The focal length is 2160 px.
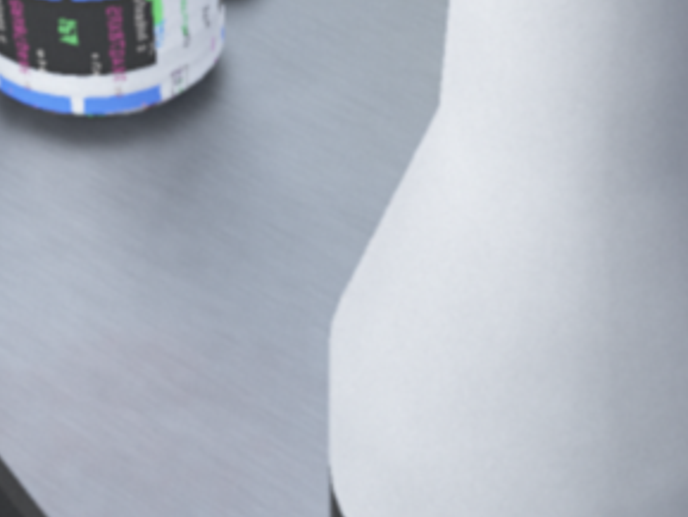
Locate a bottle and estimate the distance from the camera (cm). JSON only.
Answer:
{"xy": [548, 327], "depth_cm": 27.1}

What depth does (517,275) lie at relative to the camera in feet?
0.883

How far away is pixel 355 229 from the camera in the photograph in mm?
534

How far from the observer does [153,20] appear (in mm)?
547

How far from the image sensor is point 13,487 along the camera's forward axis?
41.1 centimetres
